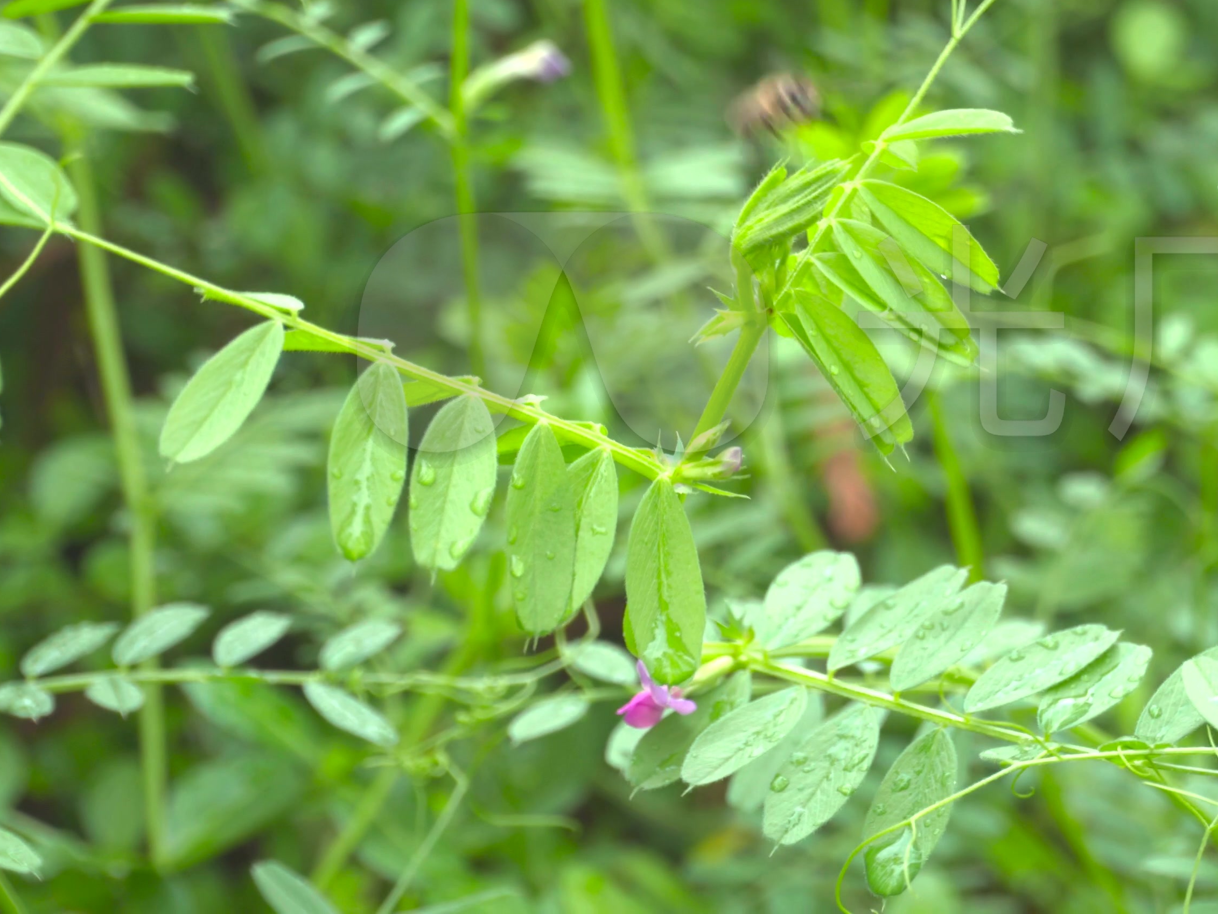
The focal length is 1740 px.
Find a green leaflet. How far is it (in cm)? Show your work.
Location: (664, 587)
Edges: (658, 480), (669, 683)
Apparent size = sqrt((669 - 658)**2 + (683 - 480)**2) = 203 px
Real size ~ 1.8 cm
Distance = focal length * real size / apparent size = 1740 * 1.8 / 203 = 15.4 cm
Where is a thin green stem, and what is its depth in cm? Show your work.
Location: (126, 469)
Edges: (71, 128), (164, 855)
Apparent size = sqrt((164 - 71)**2 + (855 - 128)**2) = 733 px
Real size ~ 11.6 cm
Distance = focal length * real size / apparent size = 1740 * 11.6 / 733 = 27.5 cm
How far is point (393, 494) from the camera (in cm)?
16.1
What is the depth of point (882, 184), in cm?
16.0
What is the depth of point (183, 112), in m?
0.355
